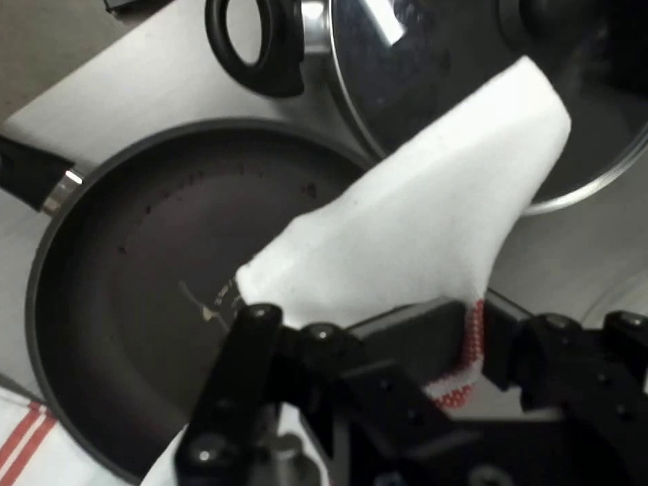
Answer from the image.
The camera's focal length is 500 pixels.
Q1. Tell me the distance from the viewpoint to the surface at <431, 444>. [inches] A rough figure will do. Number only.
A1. 3

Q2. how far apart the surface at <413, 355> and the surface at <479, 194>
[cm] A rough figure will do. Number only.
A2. 5

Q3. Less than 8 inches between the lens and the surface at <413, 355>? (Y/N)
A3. Y.

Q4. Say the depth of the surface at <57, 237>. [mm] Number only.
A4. 367

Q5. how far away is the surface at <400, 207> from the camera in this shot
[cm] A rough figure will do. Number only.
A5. 15

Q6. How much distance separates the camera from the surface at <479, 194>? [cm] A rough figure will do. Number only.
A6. 15

